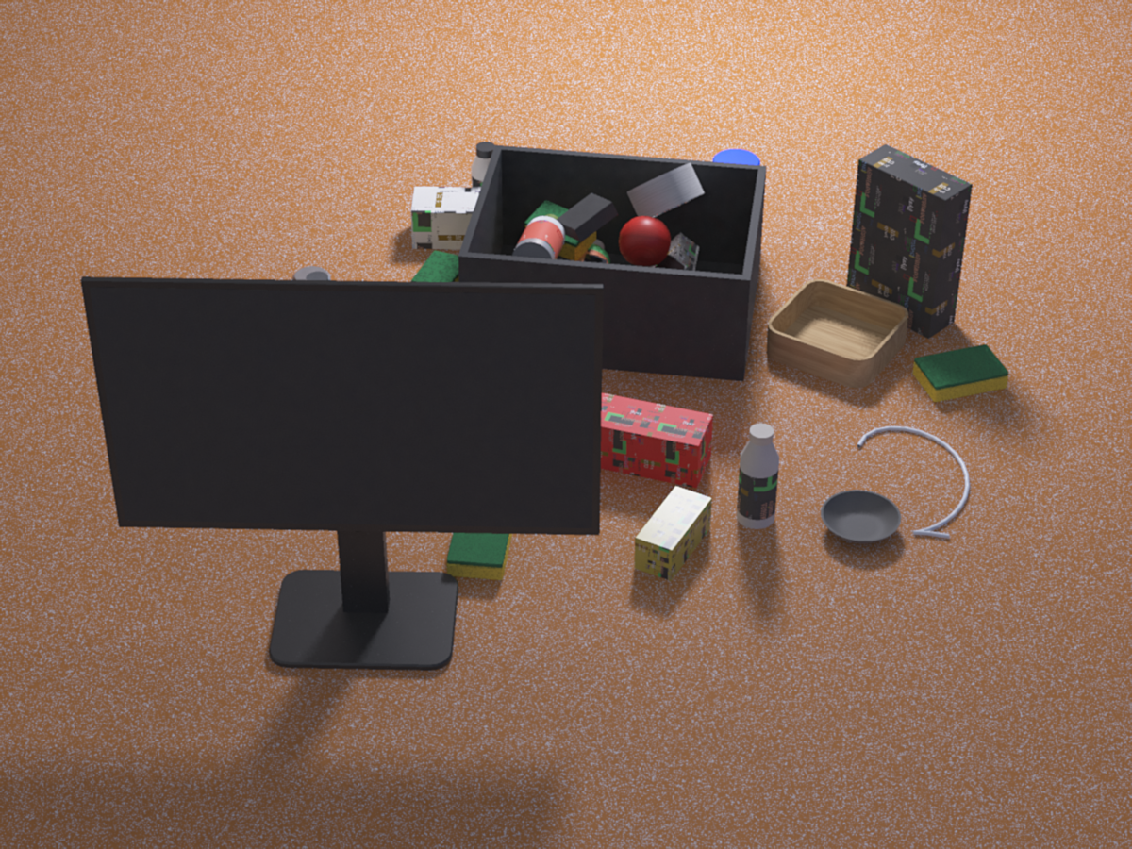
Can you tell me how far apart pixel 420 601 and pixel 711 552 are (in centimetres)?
37.8

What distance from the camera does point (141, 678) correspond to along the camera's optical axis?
2659mm

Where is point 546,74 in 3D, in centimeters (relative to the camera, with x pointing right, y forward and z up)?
(-3.3, 382.5, 59.7)

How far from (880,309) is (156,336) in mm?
1166

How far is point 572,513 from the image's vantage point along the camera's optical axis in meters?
2.620

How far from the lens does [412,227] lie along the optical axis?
3.370 metres

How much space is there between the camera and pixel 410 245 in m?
3.401

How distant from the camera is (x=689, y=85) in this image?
149.40 inches

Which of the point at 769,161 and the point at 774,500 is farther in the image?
the point at 769,161

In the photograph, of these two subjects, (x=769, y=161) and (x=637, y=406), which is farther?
(x=769, y=161)

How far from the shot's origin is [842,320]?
3243mm

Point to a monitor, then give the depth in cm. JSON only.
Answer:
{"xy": [352, 432], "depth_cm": 255.4}

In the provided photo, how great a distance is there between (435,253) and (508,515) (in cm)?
78.9

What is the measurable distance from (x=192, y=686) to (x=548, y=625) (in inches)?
17.01

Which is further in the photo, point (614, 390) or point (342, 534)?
point (614, 390)

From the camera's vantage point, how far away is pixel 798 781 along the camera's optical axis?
2.531 metres

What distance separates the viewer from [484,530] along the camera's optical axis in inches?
103.91

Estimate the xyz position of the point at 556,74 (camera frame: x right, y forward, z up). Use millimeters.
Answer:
(-17, 3825, 597)
